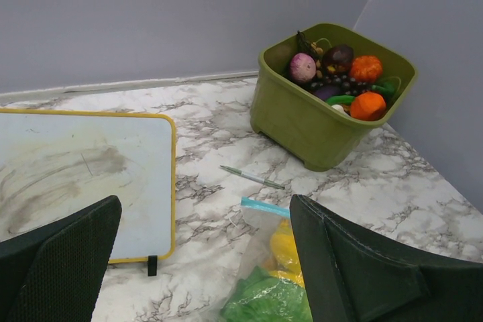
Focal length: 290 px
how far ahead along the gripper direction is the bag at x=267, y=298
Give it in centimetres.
1.6 centimeters
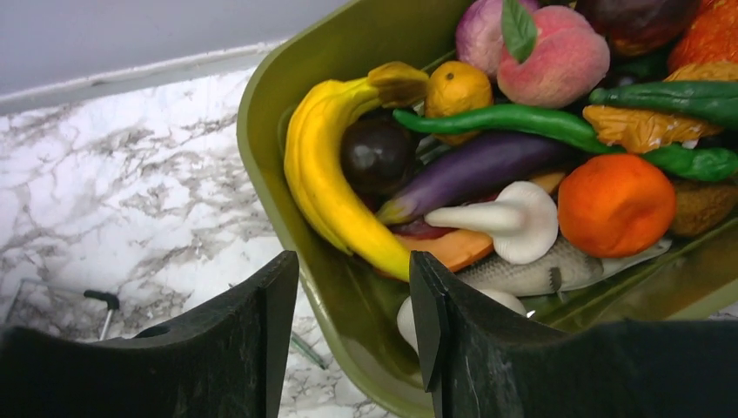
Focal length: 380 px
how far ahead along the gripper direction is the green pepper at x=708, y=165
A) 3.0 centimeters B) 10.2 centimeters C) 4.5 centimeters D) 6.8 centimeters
B) 10.2 centimeters
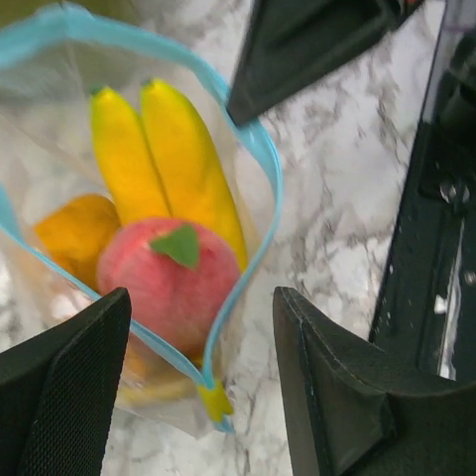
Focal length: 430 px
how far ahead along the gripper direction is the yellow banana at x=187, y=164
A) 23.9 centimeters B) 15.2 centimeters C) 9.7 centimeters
C) 9.7 centimeters
